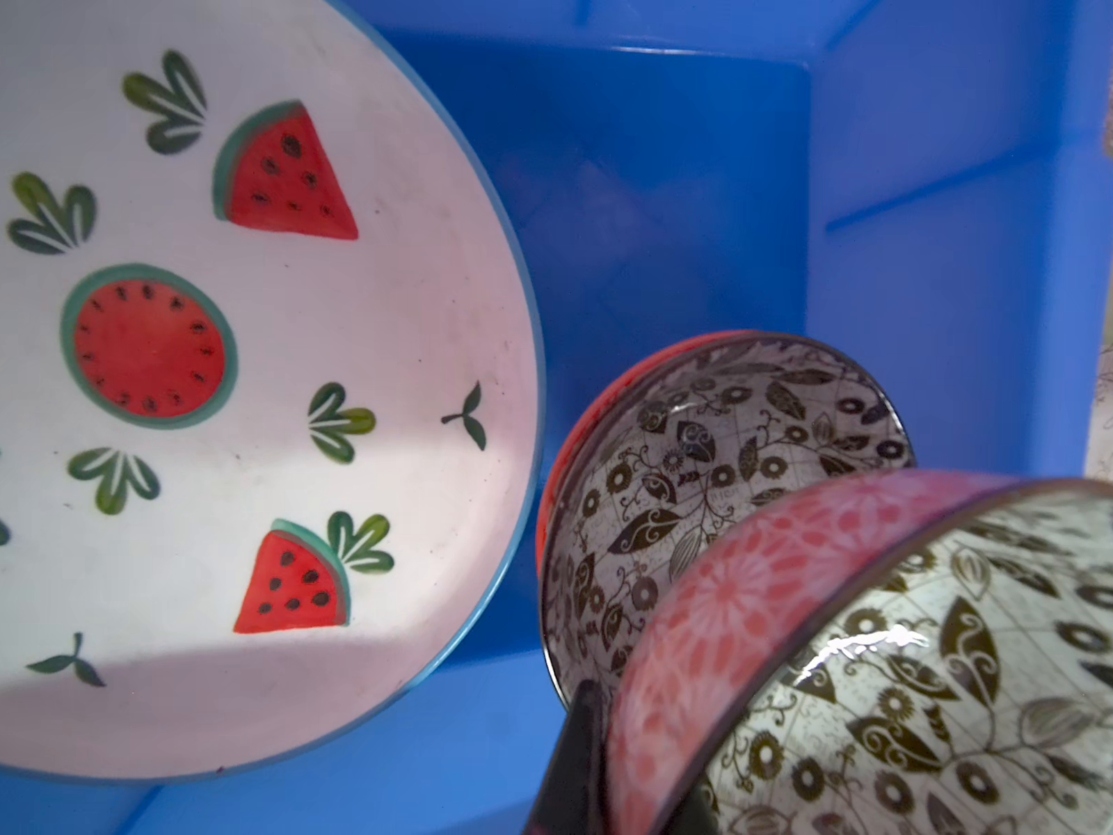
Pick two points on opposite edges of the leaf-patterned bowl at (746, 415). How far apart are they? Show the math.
Actual size: about 10.3 cm
Edges: (541, 596), (848, 358)
Size in the image = sqrt((848 - 541)^2 + (596 - 358)^2) = 388 px
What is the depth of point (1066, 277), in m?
0.112
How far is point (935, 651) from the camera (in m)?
0.114
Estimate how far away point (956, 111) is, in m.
0.130
